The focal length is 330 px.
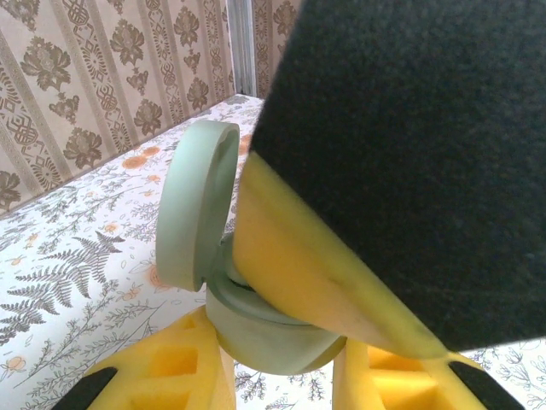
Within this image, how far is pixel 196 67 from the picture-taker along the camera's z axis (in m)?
0.716

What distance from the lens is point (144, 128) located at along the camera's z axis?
2.149 feet

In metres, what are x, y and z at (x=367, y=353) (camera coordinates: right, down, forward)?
(0.018, 0.029, 0.065)

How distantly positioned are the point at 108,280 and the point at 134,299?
1.77 inches

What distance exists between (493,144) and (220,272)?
6.2 cm

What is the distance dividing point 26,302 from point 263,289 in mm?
396

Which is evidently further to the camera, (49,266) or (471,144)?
(49,266)

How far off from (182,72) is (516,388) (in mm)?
715

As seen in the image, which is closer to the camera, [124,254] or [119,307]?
[119,307]

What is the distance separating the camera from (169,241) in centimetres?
6.6

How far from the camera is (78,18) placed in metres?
0.493

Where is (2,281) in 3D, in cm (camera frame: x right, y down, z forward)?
(-30.9, 8.5, 37.1)

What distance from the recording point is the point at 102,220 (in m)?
0.448

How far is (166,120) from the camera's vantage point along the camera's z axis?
0.693m

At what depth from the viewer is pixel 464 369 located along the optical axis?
0.193 feet

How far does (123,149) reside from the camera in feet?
2.062

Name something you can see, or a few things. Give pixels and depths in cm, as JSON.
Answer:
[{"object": "open charging case", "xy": [264, 337], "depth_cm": 6.9}]

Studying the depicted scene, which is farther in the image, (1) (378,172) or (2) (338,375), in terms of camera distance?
(2) (338,375)
